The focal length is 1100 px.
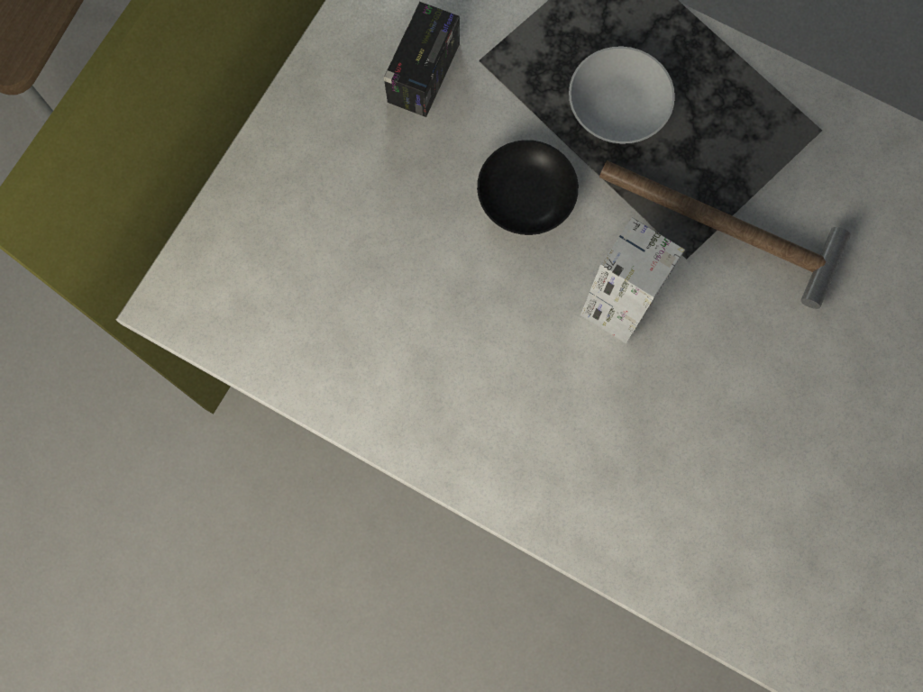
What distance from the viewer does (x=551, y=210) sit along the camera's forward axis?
148.7cm

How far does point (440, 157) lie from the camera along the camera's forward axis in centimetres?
151.1

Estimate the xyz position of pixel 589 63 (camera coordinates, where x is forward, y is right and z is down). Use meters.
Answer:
(1.515, 0.176, -0.389)

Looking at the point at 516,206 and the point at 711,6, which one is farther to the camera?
the point at 711,6

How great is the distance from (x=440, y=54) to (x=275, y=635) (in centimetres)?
122.4

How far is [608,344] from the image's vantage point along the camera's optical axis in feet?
4.754

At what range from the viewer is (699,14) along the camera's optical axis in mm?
1562

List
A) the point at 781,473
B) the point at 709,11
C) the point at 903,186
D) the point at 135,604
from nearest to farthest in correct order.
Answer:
the point at 781,473
the point at 903,186
the point at 135,604
the point at 709,11

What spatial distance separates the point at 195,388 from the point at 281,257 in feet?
2.217

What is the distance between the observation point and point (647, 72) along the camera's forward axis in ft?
4.994

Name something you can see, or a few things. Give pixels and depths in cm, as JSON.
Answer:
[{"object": "bowl", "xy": [621, 95], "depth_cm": 152.6}, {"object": "hammer", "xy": [743, 231], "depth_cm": 145.8}]

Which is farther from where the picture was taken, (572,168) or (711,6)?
(711,6)

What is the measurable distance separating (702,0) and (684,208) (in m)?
1.196

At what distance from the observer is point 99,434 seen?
2246mm

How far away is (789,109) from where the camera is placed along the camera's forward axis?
1.525m

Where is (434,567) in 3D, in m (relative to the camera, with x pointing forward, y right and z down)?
(2.183, -0.053, 0.439)

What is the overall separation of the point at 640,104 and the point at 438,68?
28.5 cm

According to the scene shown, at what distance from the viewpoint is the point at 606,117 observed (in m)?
1.518
